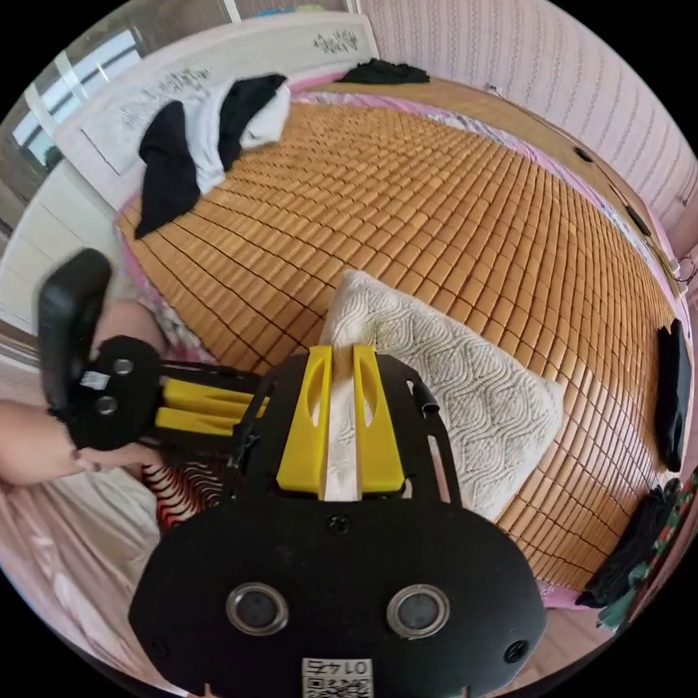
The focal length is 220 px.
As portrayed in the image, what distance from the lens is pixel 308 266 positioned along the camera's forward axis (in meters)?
0.280

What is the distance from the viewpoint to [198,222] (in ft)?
1.144

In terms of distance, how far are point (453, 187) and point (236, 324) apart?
0.426 m

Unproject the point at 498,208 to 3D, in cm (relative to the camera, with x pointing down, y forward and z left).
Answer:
(-24.4, 29.9, -26.4)

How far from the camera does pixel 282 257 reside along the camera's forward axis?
29.0 centimetres

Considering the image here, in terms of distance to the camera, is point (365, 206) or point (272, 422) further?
point (365, 206)

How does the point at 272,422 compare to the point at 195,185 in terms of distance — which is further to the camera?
the point at 195,185

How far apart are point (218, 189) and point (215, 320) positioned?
35.3 cm

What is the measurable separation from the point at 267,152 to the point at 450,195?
447mm

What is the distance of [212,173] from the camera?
349mm

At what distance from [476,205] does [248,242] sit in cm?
38.4

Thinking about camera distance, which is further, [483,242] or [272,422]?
[483,242]

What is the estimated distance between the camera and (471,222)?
29.2cm

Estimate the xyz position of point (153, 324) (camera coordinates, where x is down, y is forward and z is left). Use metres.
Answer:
(-0.048, 0.348, 0.390)

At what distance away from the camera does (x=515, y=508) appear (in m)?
0.179

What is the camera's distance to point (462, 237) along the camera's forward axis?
0.924 feet

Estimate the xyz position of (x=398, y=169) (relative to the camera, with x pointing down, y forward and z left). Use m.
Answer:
(-0.341, 0.344, -0.098)

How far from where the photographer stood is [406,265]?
0.268 metres

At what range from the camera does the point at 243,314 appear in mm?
267

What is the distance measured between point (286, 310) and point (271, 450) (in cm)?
21.8

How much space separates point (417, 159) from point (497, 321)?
0.374 meters
